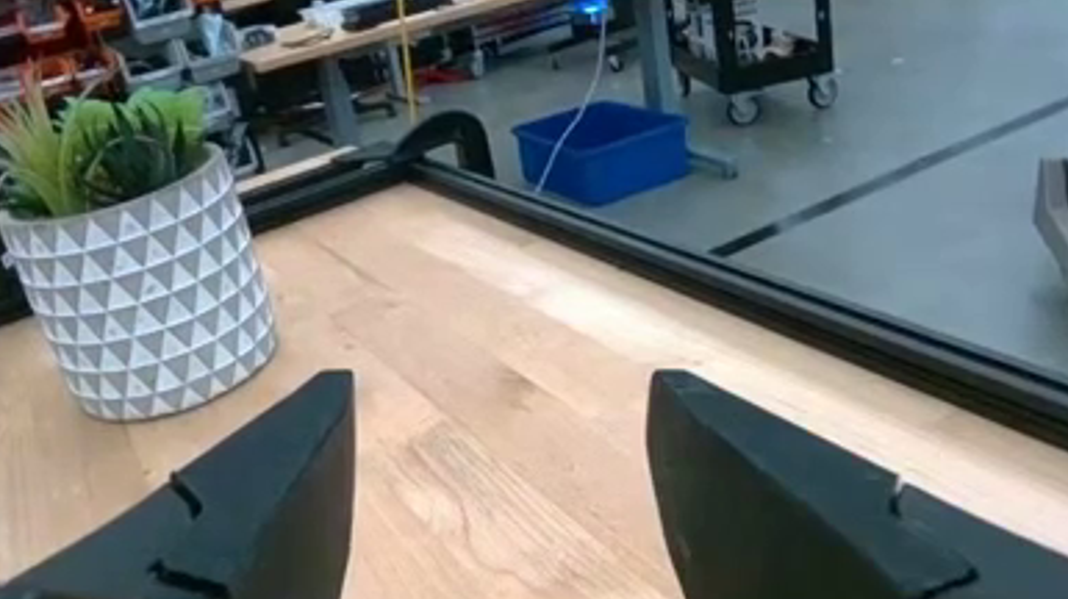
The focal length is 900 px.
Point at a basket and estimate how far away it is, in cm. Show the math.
Position in the image: (619, 159)
Edges: (521, 169), (684, 136)
Apparent size = sqrt((684 - 521)**2 + (169 - 136)**2) = 166 px
Physical size ~ 53.3 cm
Depth = focal length * physical size / apparent size = 900 * 53.3 / 166 = 289.0 cm
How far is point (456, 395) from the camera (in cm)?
45.5
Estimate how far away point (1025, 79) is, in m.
3.006
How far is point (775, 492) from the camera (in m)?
0.074
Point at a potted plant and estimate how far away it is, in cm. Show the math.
Position in the image: (120, 220)
Edges: (81, 98), (184, 408)
Apparent size = sqrt((184 - 81)**2 + (408 - 98)**2) = 327 px
Physical size ~ 17.8 cm
Depth = focal length * physical size / apparent size = 900 * 17.8 / 327 = 49.0 cm
